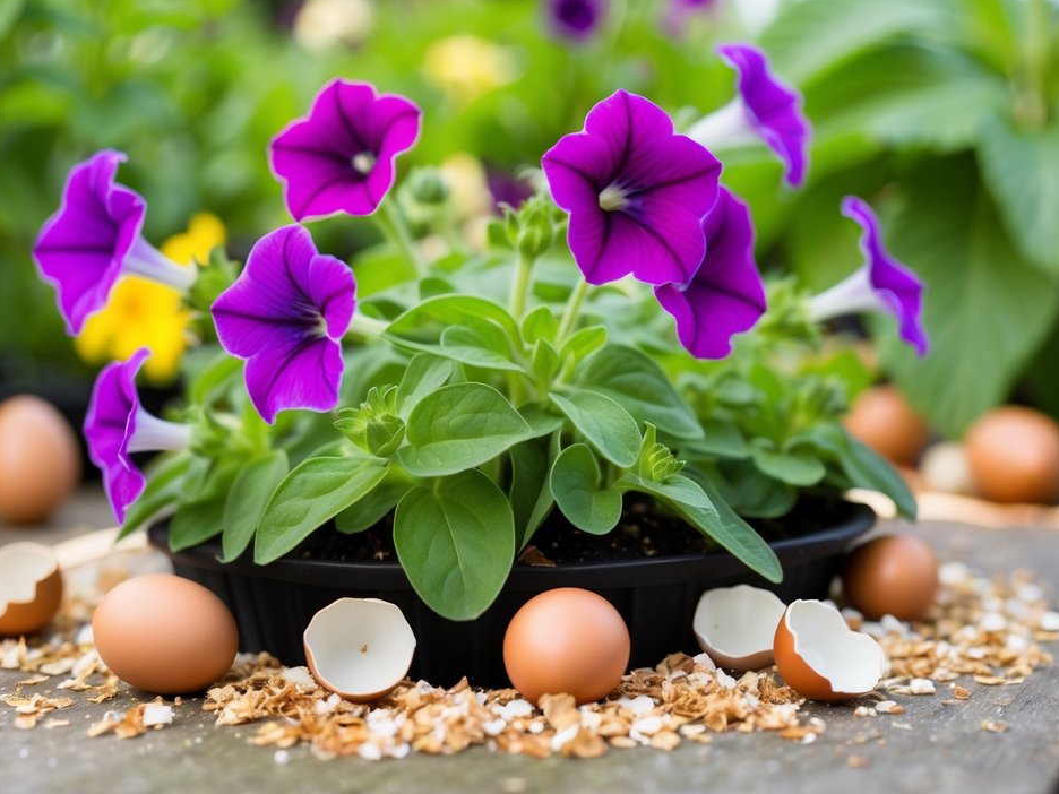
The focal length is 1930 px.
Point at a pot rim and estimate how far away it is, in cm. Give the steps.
Pixel: (532, 572)
Edges: (153, 544), (872, 523)
Size in pixels = √((872 - 153)² + (544 - 523)²) = 719 px
True size ≈ 27.9 cm
Distance from the camera = focal length · true size / size in pixels = 1930 · 27.9 / 719 = 74.9 cm
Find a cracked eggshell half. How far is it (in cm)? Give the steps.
Pixel: (826, 654)
Edges: (780, 623), (874, 685)
Size in pixels = √((874 - 780)² + (685 - 623)²) = 113 px
True size ≈ 4.4 cm
Distance from the camera = focal length · true size / size in pixels = 1930 · 4.4 / 113 = 75.2 cm
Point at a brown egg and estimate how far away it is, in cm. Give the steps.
Pixel: (164, 633)
Edges: (92, 618), (235, 650)
Size in pixels = √((235 - 92)² + (650 - 618)²) = 147 px
True size ≈ 5.7 cm
Distance from the camera = focal length · true size / size in pixels = 1930 · 5.7 / 147 = 74.8 cm
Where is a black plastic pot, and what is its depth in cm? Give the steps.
Pixel: (479, 640)
Edges: (182, 575), (829, 580)
Size in pixels = √((829 - 182)² + (580 - 575)²) = 647 px
True size ≈ 25.6 cm
Distance from the camera = focal length · true size / size in pixels = 1930 · 25.6 / 647 = 76.4 cm
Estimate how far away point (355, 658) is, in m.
0.738
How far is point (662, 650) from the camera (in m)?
0.775
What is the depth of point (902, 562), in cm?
84.6
